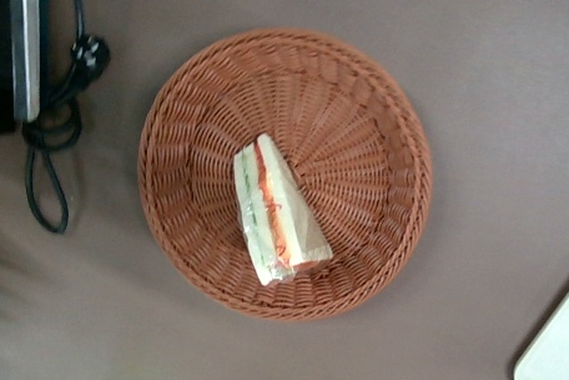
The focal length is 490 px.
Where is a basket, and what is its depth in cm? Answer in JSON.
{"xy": [345, 128], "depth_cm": 49.1}
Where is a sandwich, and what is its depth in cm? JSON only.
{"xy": [287, 244], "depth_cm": 43.1}
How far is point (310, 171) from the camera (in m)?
0.506
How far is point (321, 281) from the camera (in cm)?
53.5
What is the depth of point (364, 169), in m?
0.503
